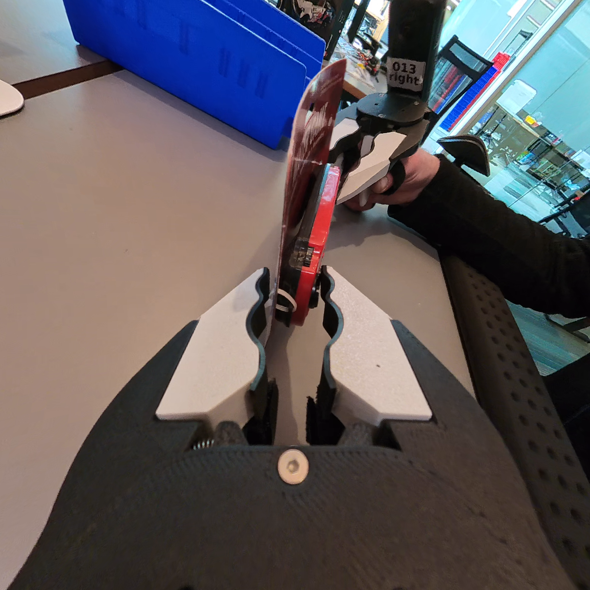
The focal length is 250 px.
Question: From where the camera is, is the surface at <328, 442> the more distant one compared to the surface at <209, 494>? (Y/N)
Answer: Y

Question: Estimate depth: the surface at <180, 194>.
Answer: 239 millimetres

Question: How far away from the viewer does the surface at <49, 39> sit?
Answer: 284 millimetres

